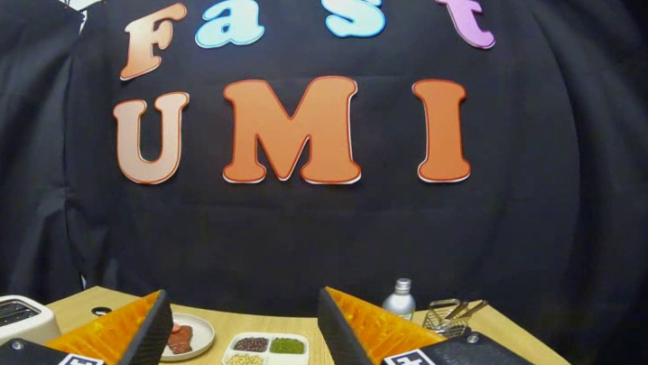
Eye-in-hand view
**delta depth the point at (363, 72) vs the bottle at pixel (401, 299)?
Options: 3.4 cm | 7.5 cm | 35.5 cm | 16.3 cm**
35.5 cm

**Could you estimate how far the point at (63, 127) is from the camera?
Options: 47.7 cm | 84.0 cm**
84.0 cm

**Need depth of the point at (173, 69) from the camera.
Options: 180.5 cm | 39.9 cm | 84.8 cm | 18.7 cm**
84.8 cm

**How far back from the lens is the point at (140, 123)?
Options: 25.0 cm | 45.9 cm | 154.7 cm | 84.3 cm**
84.3 cm

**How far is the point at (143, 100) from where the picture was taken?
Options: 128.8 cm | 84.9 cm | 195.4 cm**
84.9 cm

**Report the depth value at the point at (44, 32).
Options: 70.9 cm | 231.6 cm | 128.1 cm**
70.9 cm

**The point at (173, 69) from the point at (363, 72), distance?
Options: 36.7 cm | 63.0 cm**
63.0 cm

